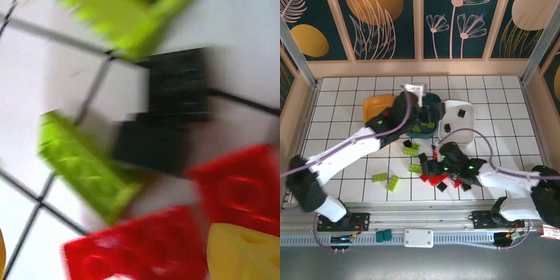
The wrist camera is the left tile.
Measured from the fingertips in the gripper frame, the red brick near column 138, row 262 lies 1.6 centimeters right, 4.4 centimeters down and 3.0 centimeters forward.
